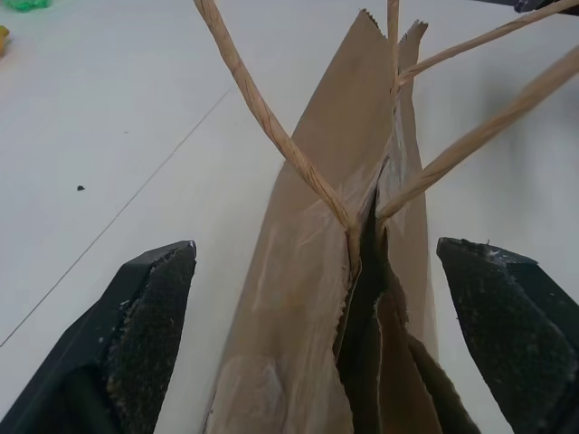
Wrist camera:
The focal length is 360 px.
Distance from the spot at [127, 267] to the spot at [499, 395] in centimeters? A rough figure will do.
8
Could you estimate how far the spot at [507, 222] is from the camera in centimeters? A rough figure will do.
25
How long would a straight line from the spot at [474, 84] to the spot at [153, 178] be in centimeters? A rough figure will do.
32
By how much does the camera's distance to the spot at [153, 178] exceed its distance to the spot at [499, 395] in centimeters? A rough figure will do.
20
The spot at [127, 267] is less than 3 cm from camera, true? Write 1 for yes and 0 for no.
0
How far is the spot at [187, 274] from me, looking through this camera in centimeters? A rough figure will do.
10
